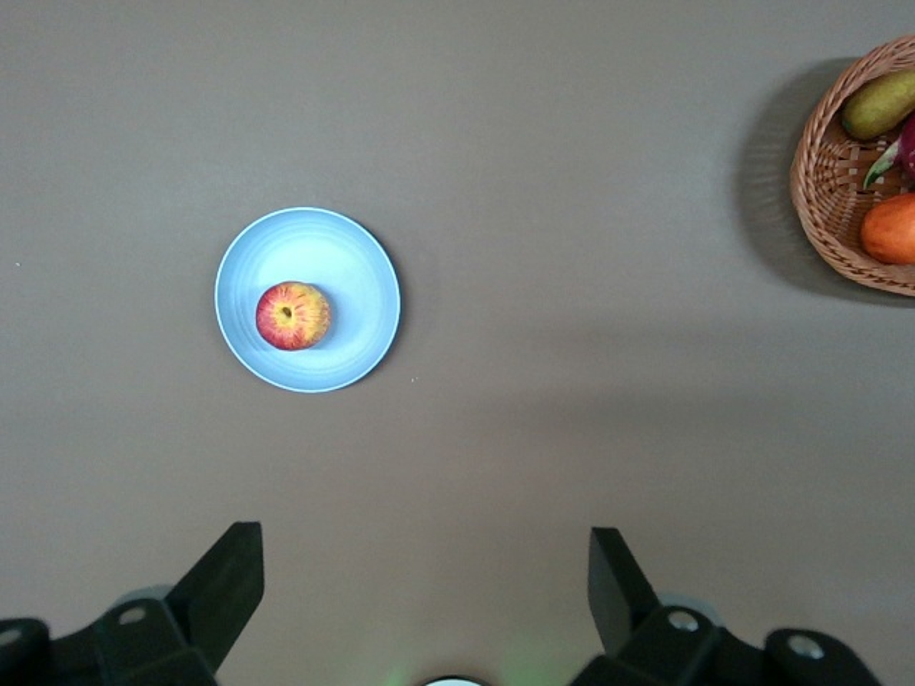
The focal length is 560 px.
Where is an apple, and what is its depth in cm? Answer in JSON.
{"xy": [293, 310], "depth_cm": 55.7}
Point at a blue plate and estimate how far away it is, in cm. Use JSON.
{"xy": [316, 246], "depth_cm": 60.2}
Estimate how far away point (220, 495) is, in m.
0.653
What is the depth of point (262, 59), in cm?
57.6
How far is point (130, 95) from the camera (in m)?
0.580
